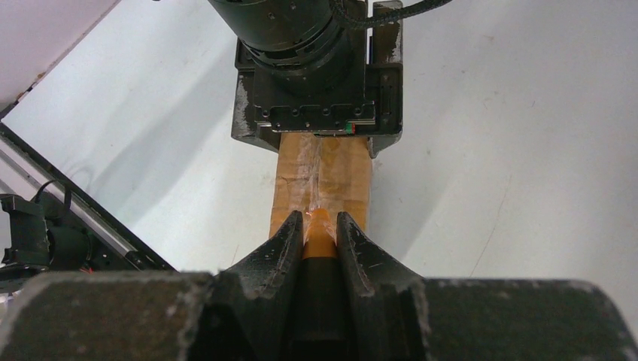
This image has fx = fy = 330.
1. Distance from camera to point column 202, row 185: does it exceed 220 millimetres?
yep
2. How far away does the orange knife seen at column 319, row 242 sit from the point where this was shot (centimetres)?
I'd say 11.9 centimetres.
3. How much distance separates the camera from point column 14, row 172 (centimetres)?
46.2 centimetres.
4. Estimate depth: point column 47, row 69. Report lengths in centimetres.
Depth: 55.2 centimetres.
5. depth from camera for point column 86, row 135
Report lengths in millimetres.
About 474 millimetres from the camera.
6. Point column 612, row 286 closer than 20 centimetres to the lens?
nope
